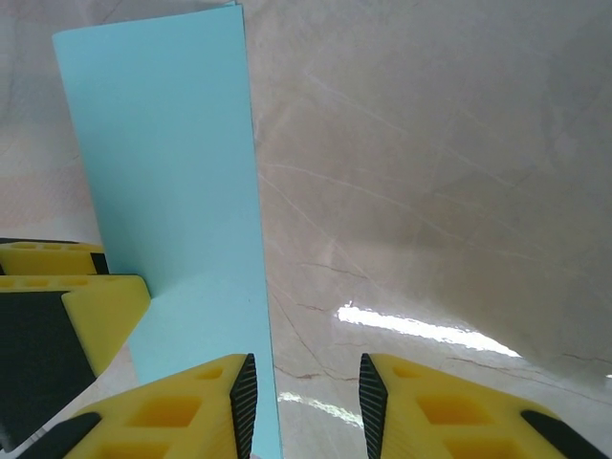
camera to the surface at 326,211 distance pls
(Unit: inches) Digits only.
4.6
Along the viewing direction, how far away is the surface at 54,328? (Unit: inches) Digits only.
5.2
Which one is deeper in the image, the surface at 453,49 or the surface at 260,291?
surface at 260,291
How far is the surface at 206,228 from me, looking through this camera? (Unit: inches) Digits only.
6.0
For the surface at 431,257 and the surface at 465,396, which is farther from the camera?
surface at 431,257
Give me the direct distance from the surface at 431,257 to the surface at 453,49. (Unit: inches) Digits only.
2.0
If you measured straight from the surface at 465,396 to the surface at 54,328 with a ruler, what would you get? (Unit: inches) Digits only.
5.2
